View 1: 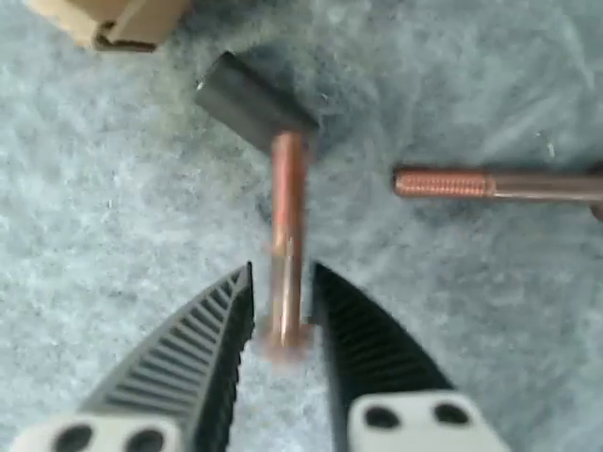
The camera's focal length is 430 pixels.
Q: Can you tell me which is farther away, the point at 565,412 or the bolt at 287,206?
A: the point at 565,412
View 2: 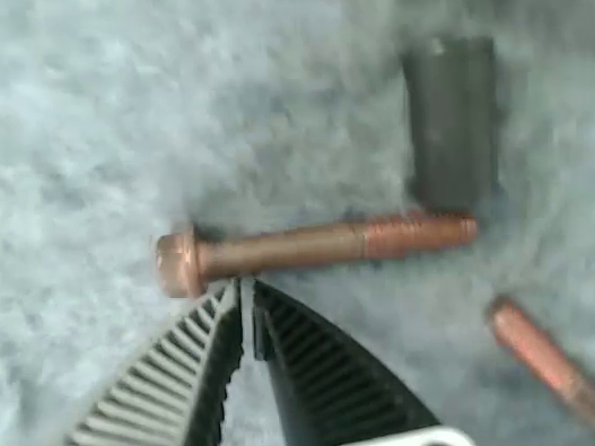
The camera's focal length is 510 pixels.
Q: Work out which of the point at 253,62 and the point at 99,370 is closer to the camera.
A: the point at 253,62
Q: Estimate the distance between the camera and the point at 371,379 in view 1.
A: 8.5 centimeters
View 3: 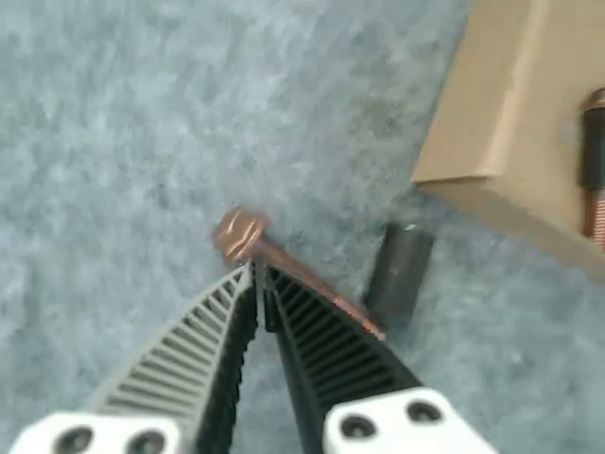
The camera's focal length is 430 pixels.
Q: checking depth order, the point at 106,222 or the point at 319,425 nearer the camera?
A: the point at 319,425
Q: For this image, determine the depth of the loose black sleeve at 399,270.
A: 15.2 centimeters
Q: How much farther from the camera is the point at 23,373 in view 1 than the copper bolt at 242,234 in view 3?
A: 5.4 centimeters
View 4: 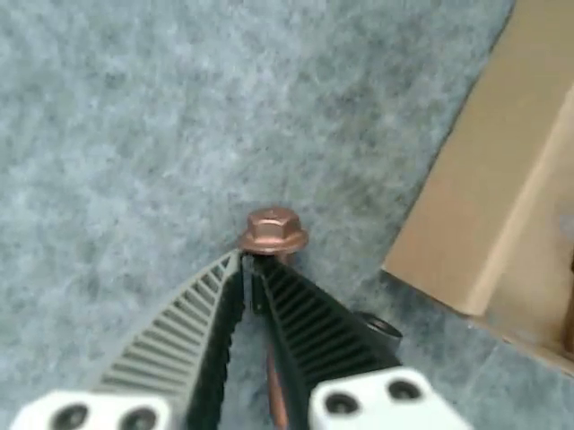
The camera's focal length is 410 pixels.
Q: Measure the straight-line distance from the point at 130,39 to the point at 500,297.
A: 16.8 centimeters
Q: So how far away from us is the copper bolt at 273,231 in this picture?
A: 12.1 centimeters
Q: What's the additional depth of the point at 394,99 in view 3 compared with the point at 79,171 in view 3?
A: 3.2 centimeters
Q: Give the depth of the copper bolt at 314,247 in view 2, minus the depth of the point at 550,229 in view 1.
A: -2.2 centimeters
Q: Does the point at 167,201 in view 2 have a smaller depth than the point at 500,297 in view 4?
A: yes
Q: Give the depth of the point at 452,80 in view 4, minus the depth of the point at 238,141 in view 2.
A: 2.5 centimeters
